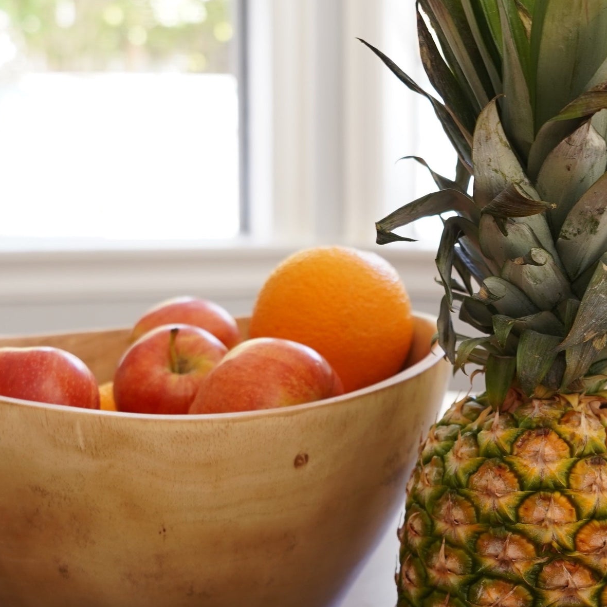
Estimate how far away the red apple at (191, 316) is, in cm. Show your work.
Endpoints: (134, 325), (240, 333)
Actual span ≈ 8.0 cm
Span in pixels = √((240 − 134)² + (333 − 325)²) = 106 px
Focal length ≈ 1210 px
Distance = focal length × actual span ÷ span in pixels = 1210 × 8.0 ÷ 106 = 91.3 cm
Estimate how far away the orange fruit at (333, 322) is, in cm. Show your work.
Endpoints: (251, 318), (413, 318)
Actual span ≈ 11.1 cm
Span in pixels = 413 − 251 = 162 px
Distance = focal length × actual span ÷ span in pixels = 1210 × 11.1 ÷ 162 = 82.9 cm
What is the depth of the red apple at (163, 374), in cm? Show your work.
Endpoints: (121, 358), (222, 358)
Actual span ≈ 6.3 cm
Span in pixels = 222 − 121 = 101 px
Distance = focal length × actual span ÷ span in pixels = 1210 × 6.3 ÷ 101 = 75.5 cm
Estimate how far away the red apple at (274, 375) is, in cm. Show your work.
Endpoints: (190, 404), (342, 388)
Actual span ≈ 8.8 cm
Span in pixels = √((342 − 190)² + (404 − 388)²) = 153 px
Distance = focal length × actual span ÷ span in pixels = 1210 × 8.8 ÷ 153 = 69.6 cm
